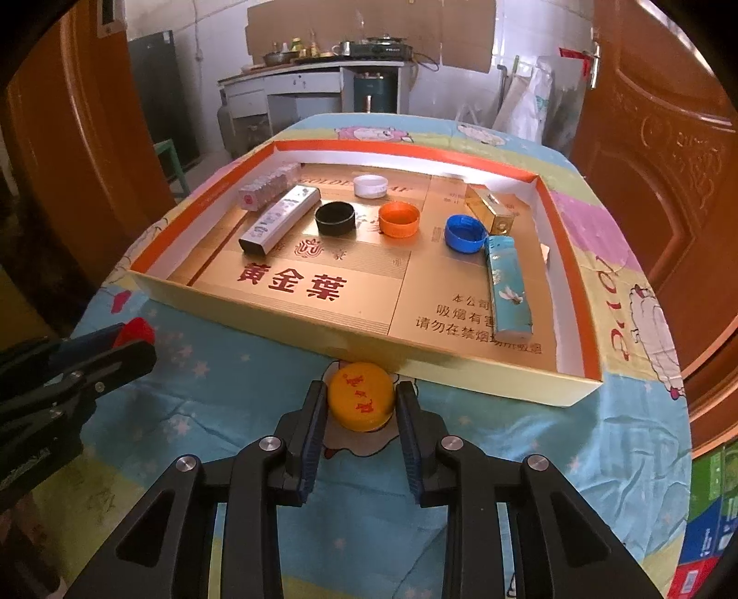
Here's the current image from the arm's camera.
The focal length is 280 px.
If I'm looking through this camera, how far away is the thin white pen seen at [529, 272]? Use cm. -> no thin white pen in this image
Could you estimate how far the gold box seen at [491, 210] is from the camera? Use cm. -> 19.0
